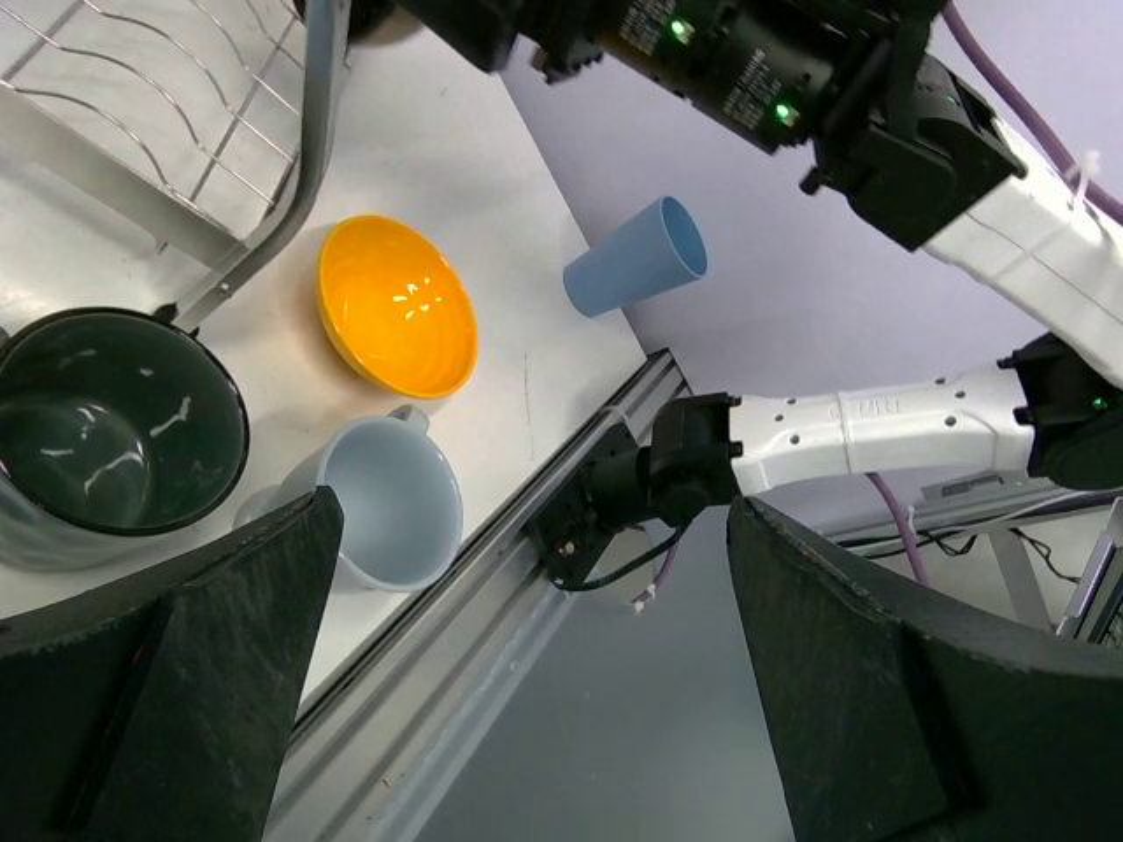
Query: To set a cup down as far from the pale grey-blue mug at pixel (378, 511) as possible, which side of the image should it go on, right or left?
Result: right
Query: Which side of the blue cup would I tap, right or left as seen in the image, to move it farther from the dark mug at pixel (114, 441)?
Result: left
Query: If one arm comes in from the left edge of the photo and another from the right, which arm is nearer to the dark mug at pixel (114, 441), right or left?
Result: left
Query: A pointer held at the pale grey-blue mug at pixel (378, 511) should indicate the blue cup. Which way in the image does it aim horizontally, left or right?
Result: right
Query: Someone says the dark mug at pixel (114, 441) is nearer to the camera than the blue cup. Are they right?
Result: yes
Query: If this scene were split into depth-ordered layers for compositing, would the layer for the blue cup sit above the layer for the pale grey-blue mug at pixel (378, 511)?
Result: no
